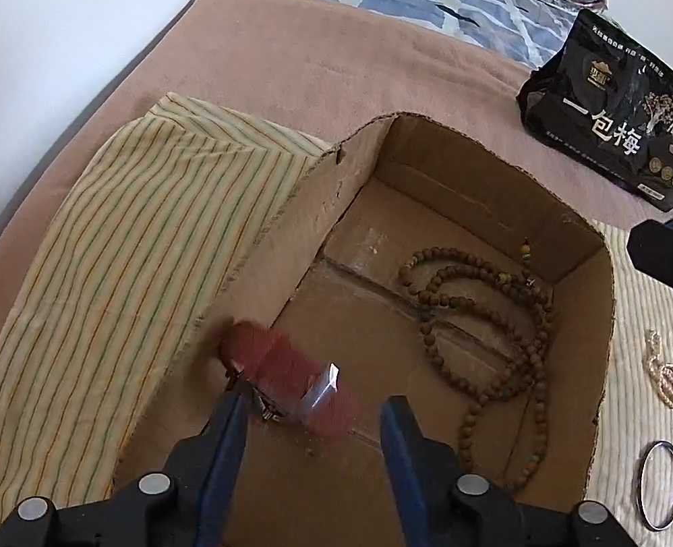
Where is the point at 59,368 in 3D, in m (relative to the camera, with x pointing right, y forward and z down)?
(-0.146, 0.180, 0.048)

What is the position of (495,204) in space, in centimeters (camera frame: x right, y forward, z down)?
(10.3, 25.5, -4.6)

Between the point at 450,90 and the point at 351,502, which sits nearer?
the point at 351,502

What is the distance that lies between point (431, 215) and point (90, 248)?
0.716 ft

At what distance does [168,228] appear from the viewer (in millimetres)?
233

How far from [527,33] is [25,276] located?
31.59 inches

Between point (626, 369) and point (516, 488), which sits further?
point (626, 369)

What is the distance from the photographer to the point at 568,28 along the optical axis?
0.748 metres

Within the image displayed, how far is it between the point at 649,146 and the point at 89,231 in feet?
1.692

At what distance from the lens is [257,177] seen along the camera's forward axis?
0.264 m

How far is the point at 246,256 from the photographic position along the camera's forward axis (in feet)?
0.541

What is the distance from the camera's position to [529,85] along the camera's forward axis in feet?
1.247

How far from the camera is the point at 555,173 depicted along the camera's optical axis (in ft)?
1.168

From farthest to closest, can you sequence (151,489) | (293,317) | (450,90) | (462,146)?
(450,90), (462,146), (293,317), (151,489)

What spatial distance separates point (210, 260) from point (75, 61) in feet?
0.710

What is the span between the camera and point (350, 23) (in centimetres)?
42.2

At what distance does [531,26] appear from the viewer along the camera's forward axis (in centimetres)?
64.4

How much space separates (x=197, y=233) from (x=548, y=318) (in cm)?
22.8

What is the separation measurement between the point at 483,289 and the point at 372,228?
0.261 feet

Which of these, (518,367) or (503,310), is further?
(503,310)

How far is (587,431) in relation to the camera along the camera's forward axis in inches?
6.45

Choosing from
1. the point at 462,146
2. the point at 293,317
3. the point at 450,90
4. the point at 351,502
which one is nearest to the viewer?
the point at 351,502

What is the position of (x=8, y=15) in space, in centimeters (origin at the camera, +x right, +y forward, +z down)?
(-20.3, 16.3, -17.2)
